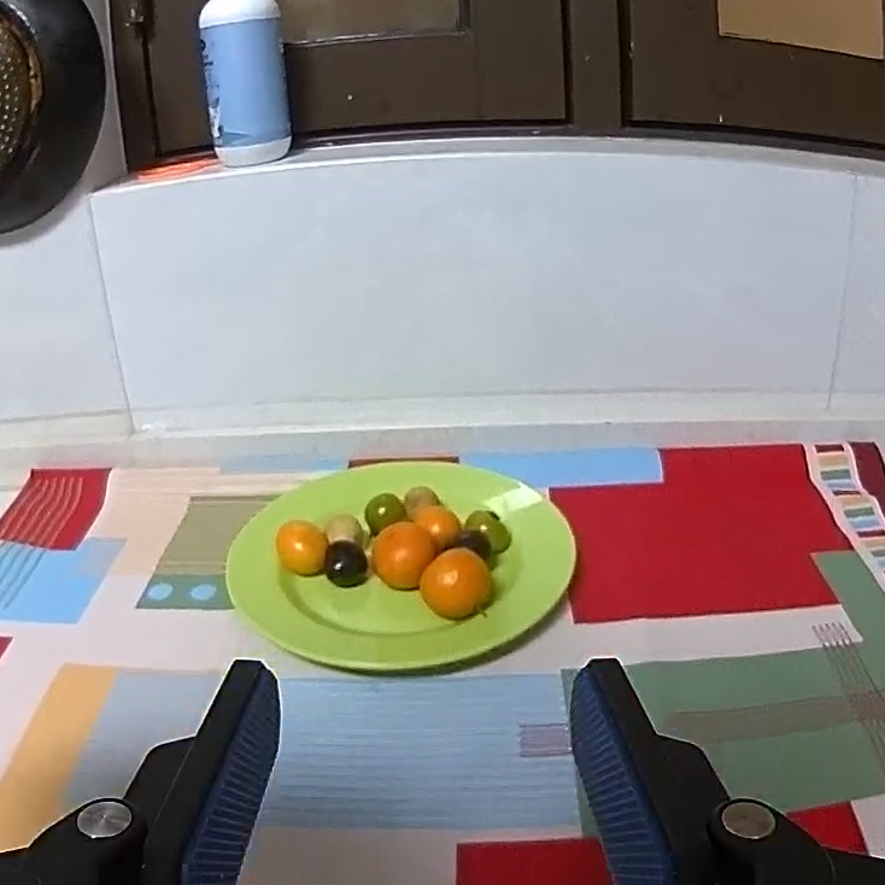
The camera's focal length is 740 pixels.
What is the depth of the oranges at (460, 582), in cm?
41.6
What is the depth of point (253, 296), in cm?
54.0
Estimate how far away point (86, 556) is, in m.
0.509
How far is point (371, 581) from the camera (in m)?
0.462
